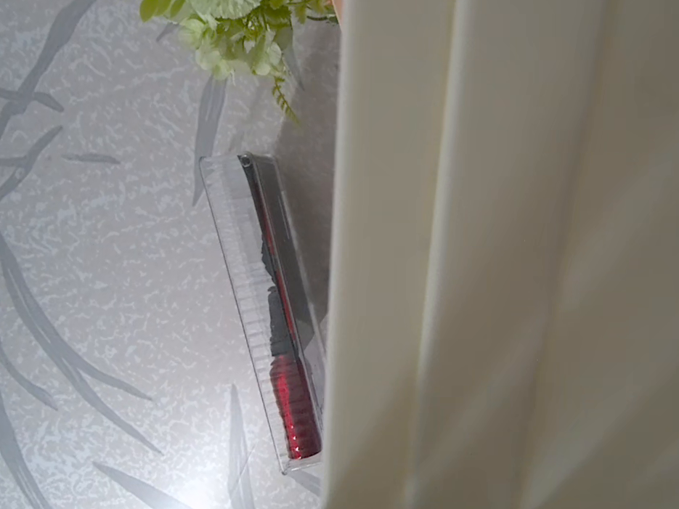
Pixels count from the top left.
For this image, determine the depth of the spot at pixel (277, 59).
427 millimeters

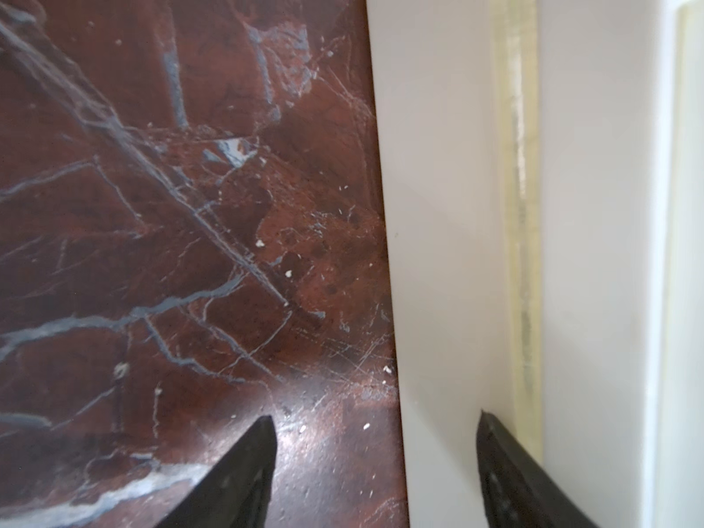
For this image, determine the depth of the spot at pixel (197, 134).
109 millimeters

